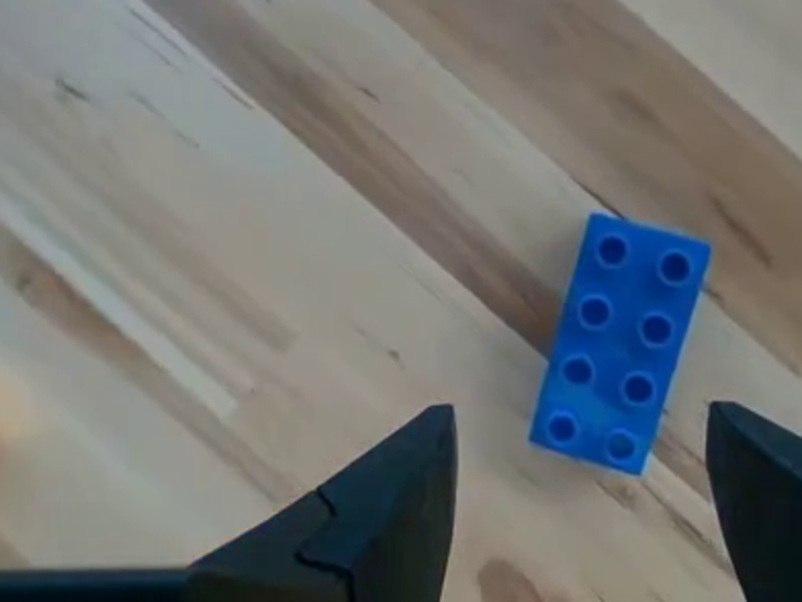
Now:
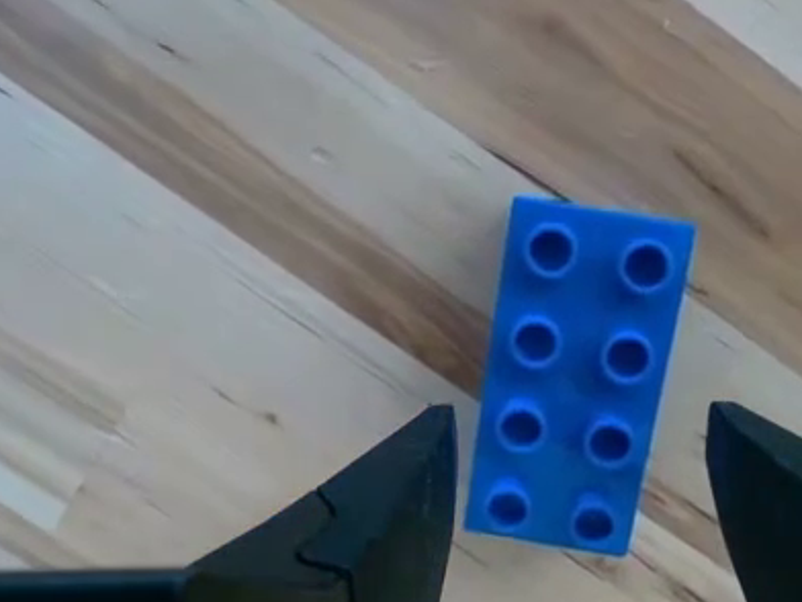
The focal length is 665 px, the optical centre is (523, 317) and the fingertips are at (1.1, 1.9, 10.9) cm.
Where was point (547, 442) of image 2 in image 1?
[595, 383]
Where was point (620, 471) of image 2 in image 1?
[644, 411]
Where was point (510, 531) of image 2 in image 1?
[562, 446]
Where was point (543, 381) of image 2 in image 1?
[596, 340]
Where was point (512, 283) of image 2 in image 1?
[583, 270]
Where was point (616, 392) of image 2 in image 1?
[647, 353]
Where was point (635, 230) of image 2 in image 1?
[669, 242]
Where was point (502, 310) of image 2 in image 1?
[574, 287]
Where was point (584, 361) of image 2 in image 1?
[626, 329]
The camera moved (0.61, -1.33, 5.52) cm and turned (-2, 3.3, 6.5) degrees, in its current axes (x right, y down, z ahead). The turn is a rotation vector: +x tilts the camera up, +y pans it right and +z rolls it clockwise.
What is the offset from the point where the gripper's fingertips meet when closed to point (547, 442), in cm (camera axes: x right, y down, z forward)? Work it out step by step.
In image 1: (595, 383)
Lens distortion: small
Without the rotation = (595, 383) rotated by (2, -3.3, -6.5) degrees = (562, 353)
Shift in y = 353 - 442 = -89 px
Pixels from centre = 353 - 317 = 36 px
Depth = (focal length * move down - pixels from centre * move ahead) / shift = (665 * (-1.33) - 36 * 5.52) / (-89) = (-884.45 - 198.72) / (-89) = -1083.17 / (-89) = 12.2 cm
Right of the camera = (x - centre x) * depth / focal length = (547 - 523) * 12.2 / 665 = 0.4 cm
Down from the camera = (y - centre y) * depth / focal length = (442 - 317) * 12.2 / 665 = 2.3 cm
Offset = (right, down, depth) - fingertips = (0.4, 2.3, 12.2) - (1.1, 1.9, 10.9) = (-0.7, 0.4, 1.3) cm
Would the fingertips close on that exact spot? maybe
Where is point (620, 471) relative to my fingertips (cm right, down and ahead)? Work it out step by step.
In image 1: (644, 411)
Lens distortion: small
Without the rotation = (644, 411) rotated by (2, -3.3, -6.5) degrees = (613, 375)
Shift in y = 375 - 471 = -96 px
Pixels from centre = 375 - 317 = 58 px
Depth = (focal length * move down - pixels from centre * move ahead) / shift = (665 * (-1.33) - 58 * 5.52) / (-96) = (-884.45 - 320.16) / (-96) = -1204.61 / (-96) = 12.5 cm
Right of the camera = (x - centre x) * depth / focal length = (620 - 523) * 12.5 / 665 = 1.8 cm
Down from the camera = (y - centre y) * depth / focal length = (471 - 317) * 12.5 / 665 = 2.9 cm
Offset = (right, down, depth) - fingertips = (1.8, 2.9, 12.5) - (1.1, 1.9, 10.9) = (0.7, 1.0, 1.6) cm
Would the fingertips close on that exact spot? maybe
